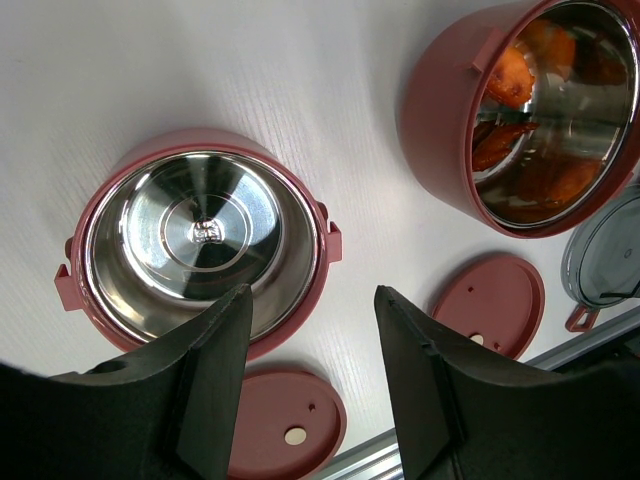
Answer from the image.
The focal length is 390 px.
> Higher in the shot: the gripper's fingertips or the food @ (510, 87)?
The food @ (510, 87).
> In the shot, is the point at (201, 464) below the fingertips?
Yes.
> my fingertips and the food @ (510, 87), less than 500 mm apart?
Yes.
